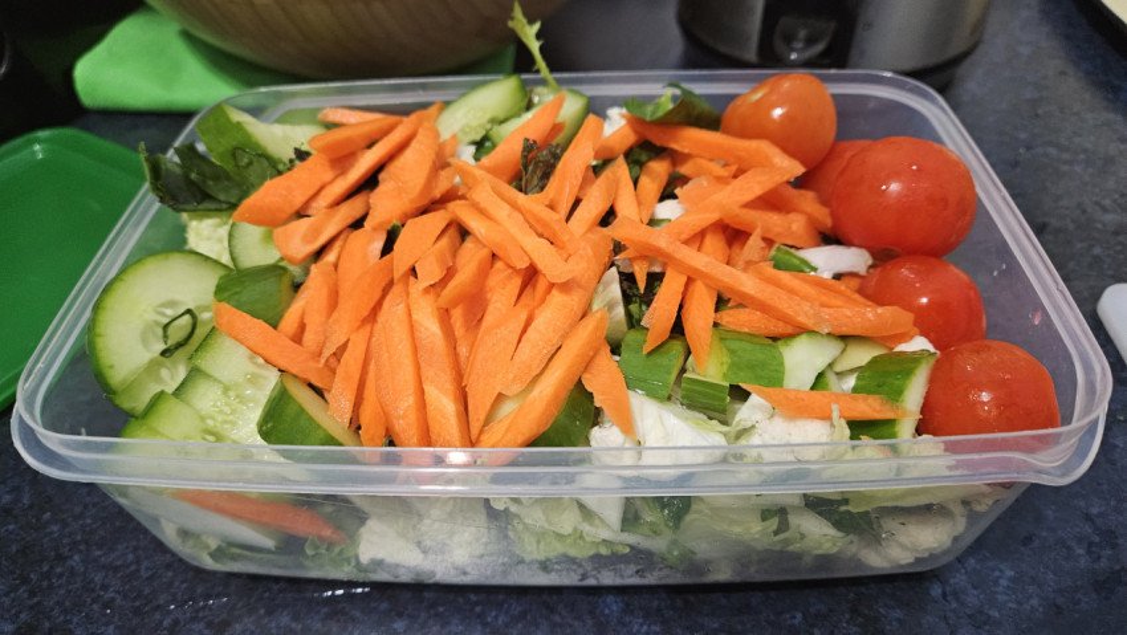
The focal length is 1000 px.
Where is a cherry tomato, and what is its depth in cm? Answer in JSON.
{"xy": [903, 198], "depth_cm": 22.1}
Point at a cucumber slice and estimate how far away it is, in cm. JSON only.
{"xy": [147, 320], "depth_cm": 22.0}
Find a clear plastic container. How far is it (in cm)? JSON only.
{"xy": [593, 484], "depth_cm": 18.6}
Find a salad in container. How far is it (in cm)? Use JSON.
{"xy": [570, 336], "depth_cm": 20.2}
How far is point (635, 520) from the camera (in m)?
0.192
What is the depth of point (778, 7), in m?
0.271
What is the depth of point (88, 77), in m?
0.310
